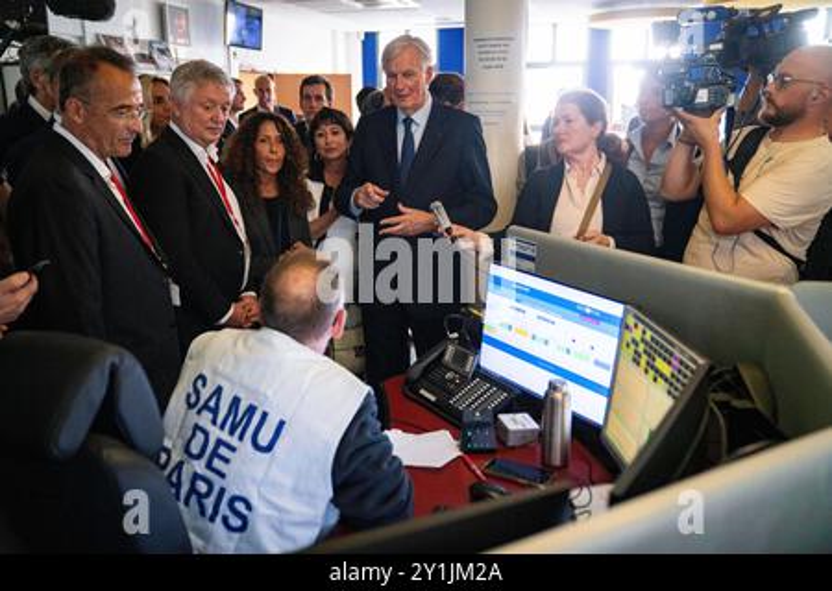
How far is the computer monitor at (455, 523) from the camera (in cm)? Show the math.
Edge pixels: (308, 552), (571, 487)
Physical size parallel to the image plane ≈ 25.6 cm
Apparent size = sqrt((571 - 308)^2 + (552 - 487)^2) = 271 px
Focal length ≈ 680 px
Distance = focal length * physical size / apparent size = 680 * 25.6 / 271 = 64.2 cm
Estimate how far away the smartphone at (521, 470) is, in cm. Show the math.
Edge pixels: (484, 465), (551, 478)
Physical size parallel to the image plane ≈ 15.2 cm
Apparent size = sqrt((551 - 484)^2 + (478 - 465)^2) = 68 px
Distance = focal length * physical size / apparent size = 680 * 15.2 / 68 = 152.0 cm
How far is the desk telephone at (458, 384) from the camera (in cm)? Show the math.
Edge pixels: (434, 348), (502, 411)
Physical size parallel to the image plane ≈ 26.2 cm
Apparent size = sqrt((502 - 434)^2 + (411 - 348)^2) = 93 px
Distance = focal length * physical size / apparent size = 680 * 26.2 / 93 = 191.6 cm
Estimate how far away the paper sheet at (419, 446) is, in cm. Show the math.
Edge pixels: (393, 449), (460, 450)
Physical size parallel to the image plane ≈ 16.4 cm
Apparent size = sqrt((460 - 393)^2 + (450 - 449)^2) = 67 px
Distance = focal length * physical size / apparent size = 680 * 16.4 / 67 = 166.4 cm
